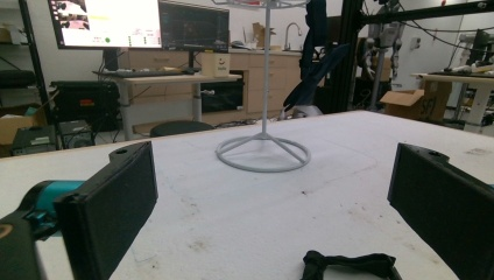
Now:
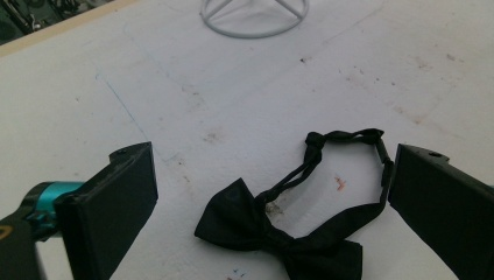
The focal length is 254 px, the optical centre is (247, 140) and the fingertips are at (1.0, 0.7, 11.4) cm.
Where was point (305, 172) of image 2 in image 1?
out of view
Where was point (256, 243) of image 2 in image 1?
out of view
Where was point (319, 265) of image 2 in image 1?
out of view
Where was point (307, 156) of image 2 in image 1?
[305, 275]
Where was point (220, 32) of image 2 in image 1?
[230, 164]
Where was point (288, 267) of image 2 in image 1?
out of view
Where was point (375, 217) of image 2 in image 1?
out of view
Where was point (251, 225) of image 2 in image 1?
out of view
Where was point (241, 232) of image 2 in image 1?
out of view
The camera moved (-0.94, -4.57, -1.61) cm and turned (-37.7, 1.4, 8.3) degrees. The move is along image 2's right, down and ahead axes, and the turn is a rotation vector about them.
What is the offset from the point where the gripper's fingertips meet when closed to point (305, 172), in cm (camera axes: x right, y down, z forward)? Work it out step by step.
Match in image 1: out of view, so can't triangulate
Estimated depth: about 18.1 cm
Right of the camera = (x - centre x) * depth / focal length = (305 - 247) * 18.1 / 254 = 4.1 cm
Down from the camera = (y - centre y) * depth / focal length = (172 - 140) * 18.1 / 254 = 2.3 cm
From the fingertips = (right, down, depth) - fingertips = (4.1, 2.3, 18.1) - (1.0, 0.7, 11.4) = (3.1, 1.6, 6.7) cm
Between the fingers? no
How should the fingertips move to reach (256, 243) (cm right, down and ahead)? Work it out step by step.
Match in image 1: out of view, so can't triangulate
Estimated depth: about 15.3 cm
Right of the camera = (x - centre x) * depth / focal length = (256 - 247) * 15.3 / 254 = 0.5 cm
Down from the camera = (y - centre y) * depth / focal length = (243 - 140) * 15.3 / 254 = 6.2 cm
From the fingertips = (right, down, depth) - fingertips = (0.5, 6.2, 15.3) - (1.0, 0.7, 11.4) = (-0.5, 5.5, 3.9) cm
Between the fingers? no
